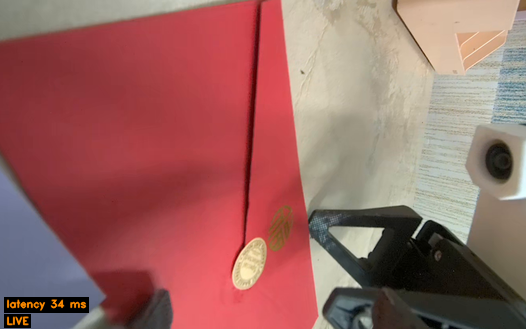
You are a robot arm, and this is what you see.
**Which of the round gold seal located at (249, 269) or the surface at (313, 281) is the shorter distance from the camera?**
The round gold seal located at (249, 269)

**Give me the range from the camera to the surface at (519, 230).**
About 12.9 centimetres

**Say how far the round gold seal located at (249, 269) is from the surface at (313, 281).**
About 8.4 centimetres

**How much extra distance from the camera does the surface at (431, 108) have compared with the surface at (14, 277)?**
About 47.0 centimetres

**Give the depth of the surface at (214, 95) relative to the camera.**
About 10.4 centimetres

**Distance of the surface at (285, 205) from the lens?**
About 15.6 centimetres

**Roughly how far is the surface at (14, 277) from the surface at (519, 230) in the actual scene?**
About 20.0 centimetres

